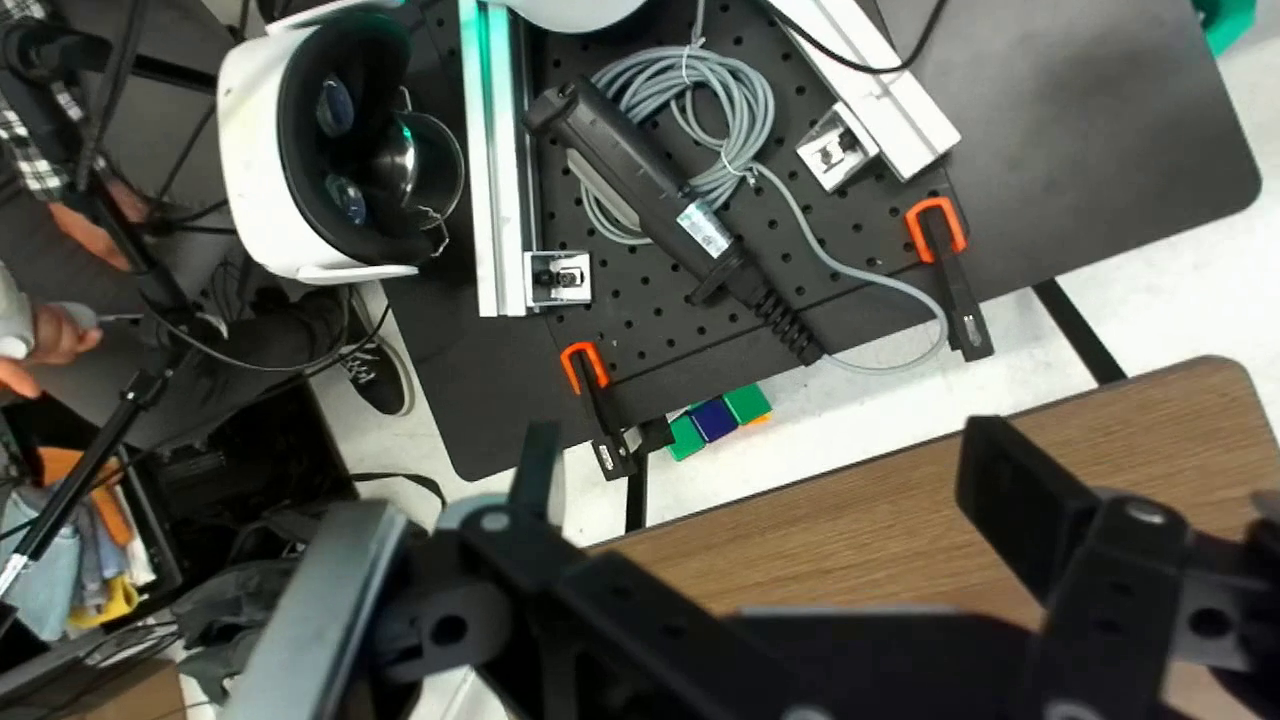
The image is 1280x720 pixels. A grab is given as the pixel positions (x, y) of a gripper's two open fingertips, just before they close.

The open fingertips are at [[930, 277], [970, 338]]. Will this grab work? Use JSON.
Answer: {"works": false, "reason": "too_narrow"}

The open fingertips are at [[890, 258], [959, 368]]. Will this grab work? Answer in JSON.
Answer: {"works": true}

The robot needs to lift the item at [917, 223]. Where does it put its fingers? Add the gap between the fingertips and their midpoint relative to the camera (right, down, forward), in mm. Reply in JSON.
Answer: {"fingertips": [[904, 309], [982, 285]], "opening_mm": 51, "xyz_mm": [205, -44, 497]}

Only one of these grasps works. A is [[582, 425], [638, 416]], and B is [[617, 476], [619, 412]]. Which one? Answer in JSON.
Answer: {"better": "A", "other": "slips"}

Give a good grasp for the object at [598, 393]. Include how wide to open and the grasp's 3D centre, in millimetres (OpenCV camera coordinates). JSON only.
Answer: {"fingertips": [[573, 413], [640, 400]], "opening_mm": 59, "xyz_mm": [-27, 36, 586]}

